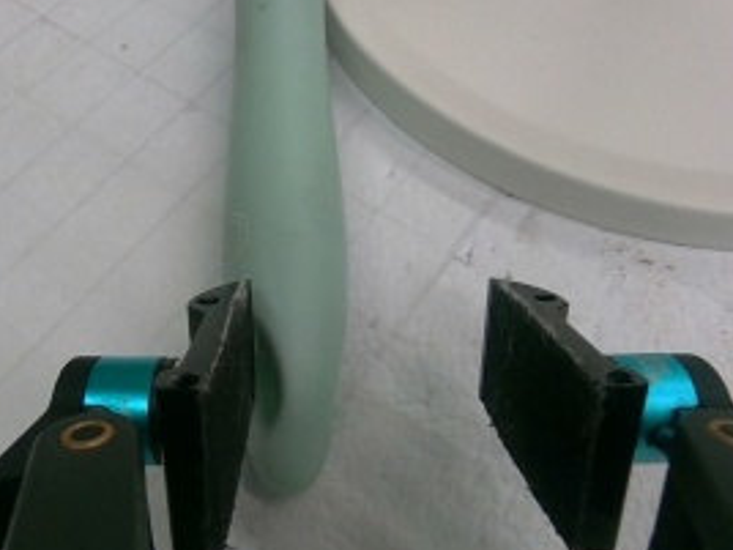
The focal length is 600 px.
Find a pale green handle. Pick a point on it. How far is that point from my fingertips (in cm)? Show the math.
Where the fingertips would meet: at (357, 340), depth ~ 11.2 cm
Pale green handle: at (283, 209), depth ~ 9.4 cm
Forward = object depth - fingertip depth = 9.4 - 11.2 = -1.8 cm
Right of the fingertips ~ -1.3 cm
Down from the fingertips ~ -2.2 cm
Total distance = sqrt(forward**2 + right**2 + down**2) = sqrt((-1.8)**2 + (-1.3)**2 + (-2.2)**2) = 3.1 cm
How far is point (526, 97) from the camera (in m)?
0.139
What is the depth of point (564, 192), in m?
0.132
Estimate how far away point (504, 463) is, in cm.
11.3
